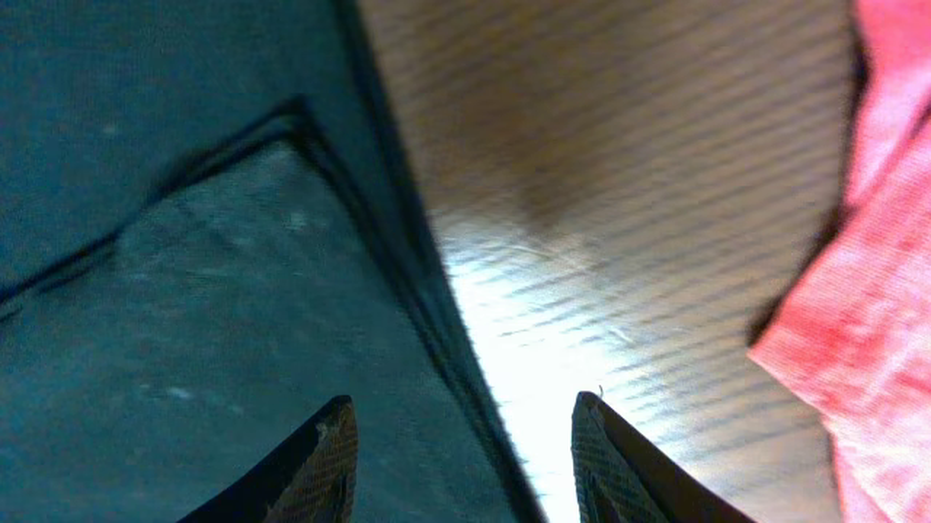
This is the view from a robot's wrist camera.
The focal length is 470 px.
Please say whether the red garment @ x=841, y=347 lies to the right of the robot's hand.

yes

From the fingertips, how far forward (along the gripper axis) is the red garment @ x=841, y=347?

Approximately 23 mm.

